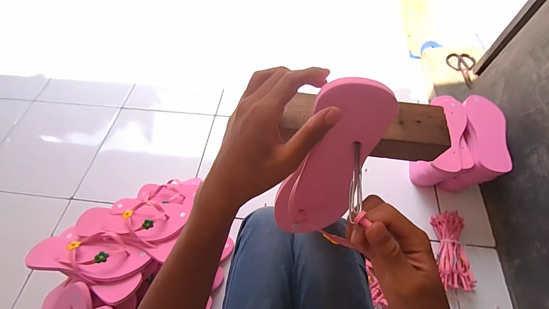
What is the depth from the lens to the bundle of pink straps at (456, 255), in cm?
73.3
